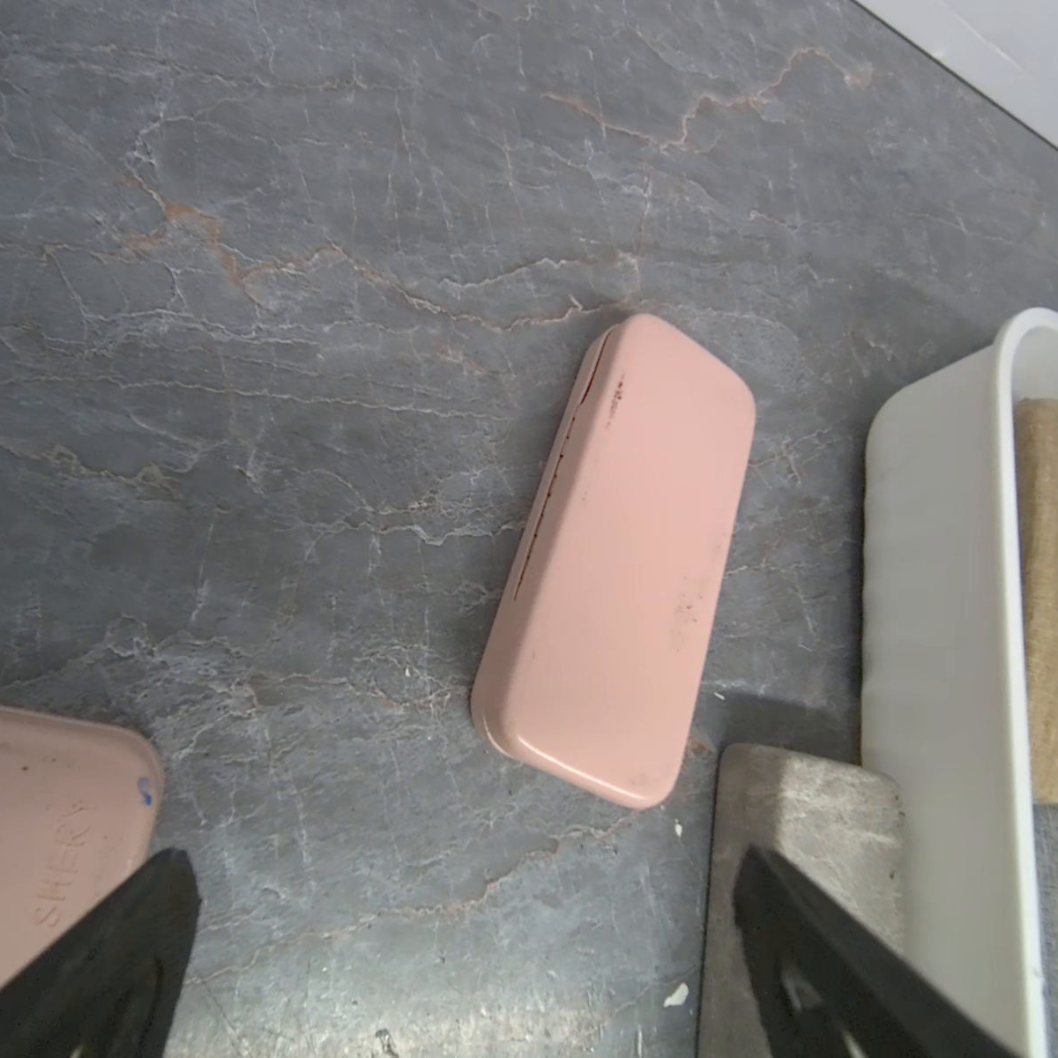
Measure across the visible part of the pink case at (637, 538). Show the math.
Actual size ≈ 16.0 cm
Edge pixels: (560, 776), (700, 345)
Apparent size = √((700 − 560)² + (776 − 345)²) = 453 px
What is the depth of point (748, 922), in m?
0.091
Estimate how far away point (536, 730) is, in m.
0.182
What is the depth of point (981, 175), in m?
0.404
